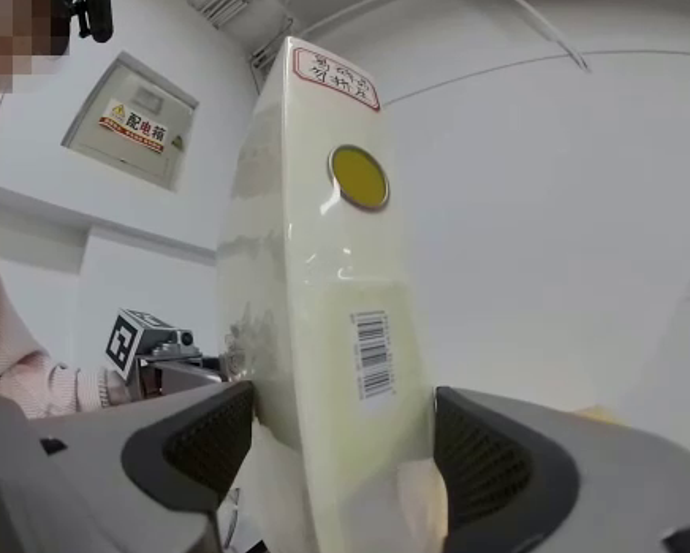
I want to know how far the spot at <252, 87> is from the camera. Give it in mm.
approximately 1091 mm

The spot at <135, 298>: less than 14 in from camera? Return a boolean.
false

